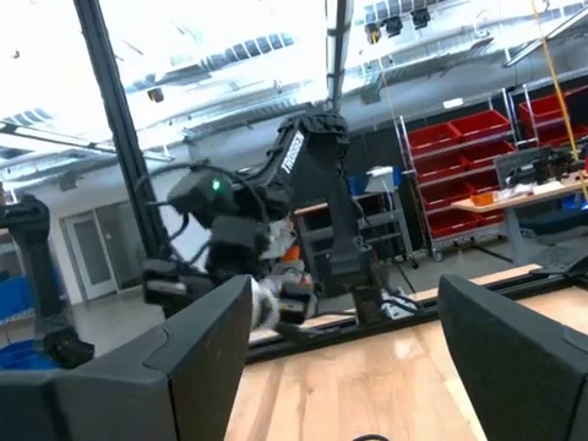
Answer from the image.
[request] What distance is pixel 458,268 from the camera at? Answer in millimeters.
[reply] Roughly 3579 millimeters from the viewpoint.
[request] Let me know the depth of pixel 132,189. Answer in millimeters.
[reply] That's 740 millimeters.
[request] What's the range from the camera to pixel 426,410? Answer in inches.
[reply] Somewhere near 18.2 inches.
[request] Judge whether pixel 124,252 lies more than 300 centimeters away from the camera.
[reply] Yes
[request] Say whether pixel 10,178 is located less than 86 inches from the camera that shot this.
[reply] No
